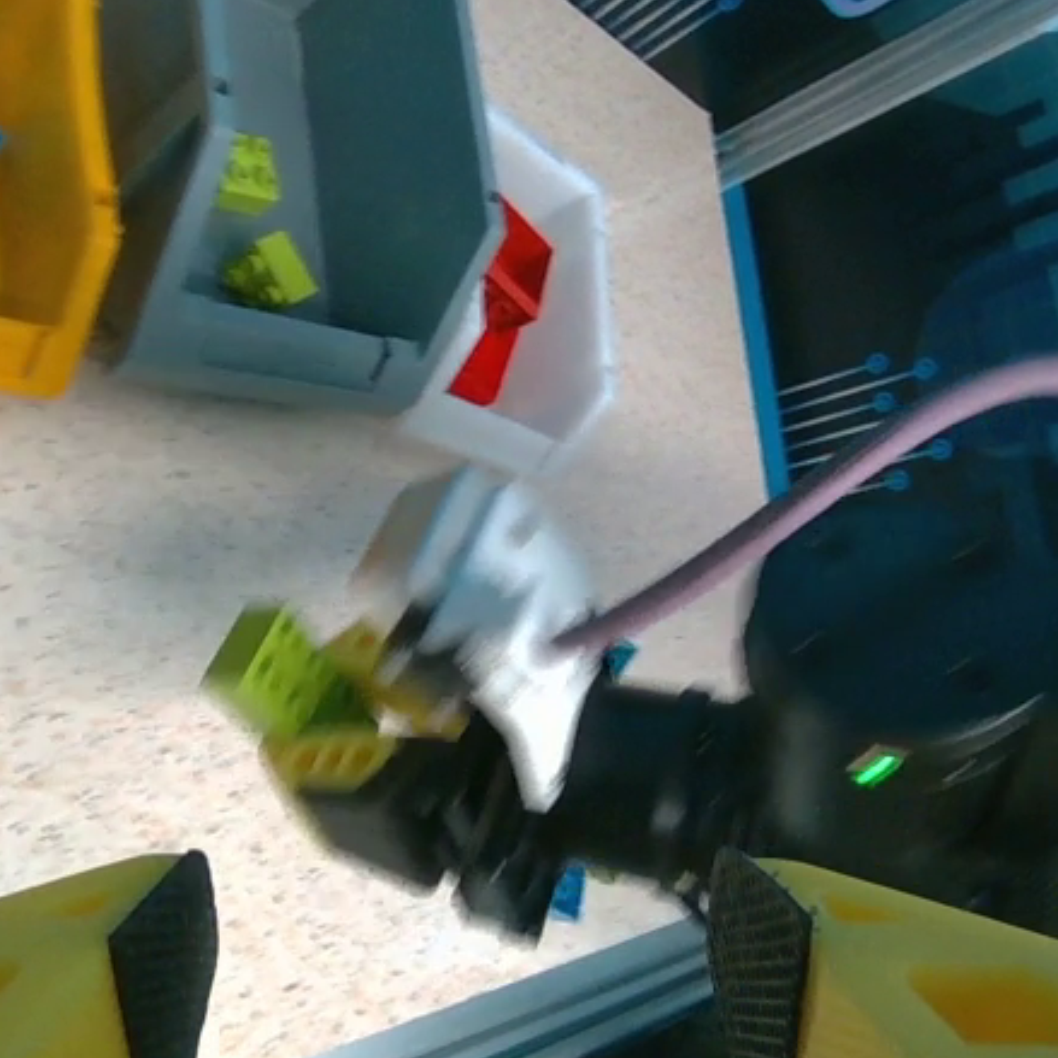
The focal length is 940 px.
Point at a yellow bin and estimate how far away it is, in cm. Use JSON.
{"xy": [8, 46], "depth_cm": 36.1}
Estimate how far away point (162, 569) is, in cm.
39.9
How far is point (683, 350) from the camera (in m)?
0.77
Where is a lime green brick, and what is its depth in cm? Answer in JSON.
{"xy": [271, 673], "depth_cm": 29.0}
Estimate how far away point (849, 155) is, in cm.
87.9
